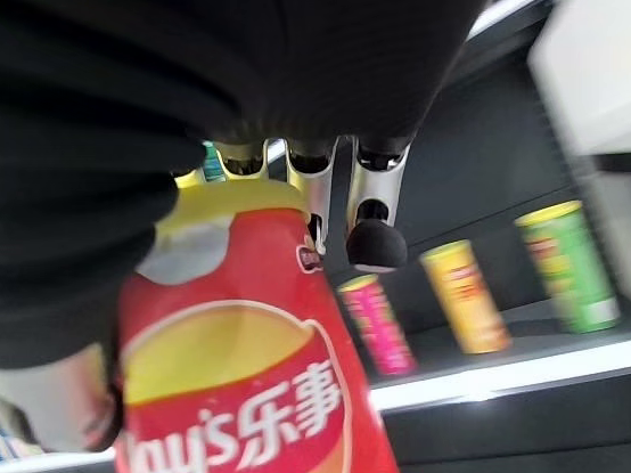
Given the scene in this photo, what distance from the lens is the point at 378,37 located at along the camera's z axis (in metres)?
0.065

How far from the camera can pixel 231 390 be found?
76mm

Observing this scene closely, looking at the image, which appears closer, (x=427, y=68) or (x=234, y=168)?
(x=427, y=68)

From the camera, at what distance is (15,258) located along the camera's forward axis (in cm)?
5.4

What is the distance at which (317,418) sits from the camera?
80 millimetres

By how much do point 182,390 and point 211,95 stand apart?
6.1cm

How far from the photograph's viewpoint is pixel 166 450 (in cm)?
7.6

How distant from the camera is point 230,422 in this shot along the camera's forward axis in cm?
7.5

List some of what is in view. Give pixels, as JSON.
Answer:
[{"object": "red can", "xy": [252, 396]}]

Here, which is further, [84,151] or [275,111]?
[275,111]

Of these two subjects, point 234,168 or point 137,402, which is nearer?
point 137,402

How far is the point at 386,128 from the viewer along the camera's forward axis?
0.095 meters

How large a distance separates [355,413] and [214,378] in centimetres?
3.6

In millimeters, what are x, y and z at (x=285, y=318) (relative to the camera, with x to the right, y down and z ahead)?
(-7, 19, 83)

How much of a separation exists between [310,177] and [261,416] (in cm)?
9.2

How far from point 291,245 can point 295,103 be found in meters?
0.035

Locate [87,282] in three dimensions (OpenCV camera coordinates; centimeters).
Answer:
(-4.1, 0.8, 6.3)

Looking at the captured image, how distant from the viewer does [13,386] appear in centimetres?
6.8
